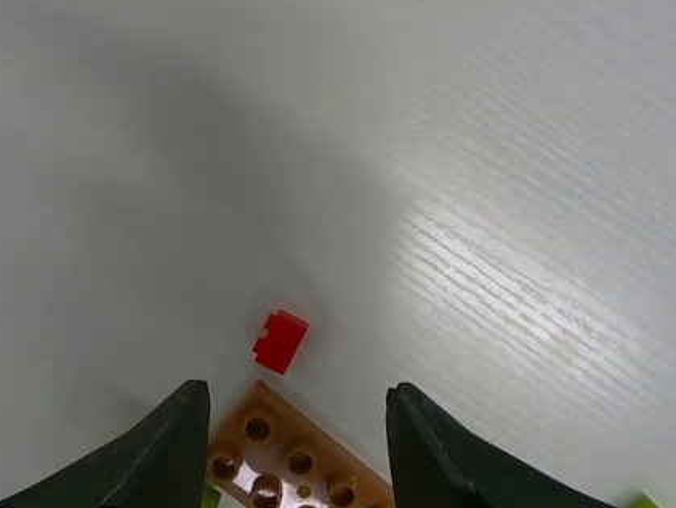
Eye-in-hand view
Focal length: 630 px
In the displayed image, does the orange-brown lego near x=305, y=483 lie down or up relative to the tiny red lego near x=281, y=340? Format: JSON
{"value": "down"}
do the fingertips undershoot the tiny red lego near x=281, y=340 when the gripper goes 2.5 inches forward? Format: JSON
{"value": false}
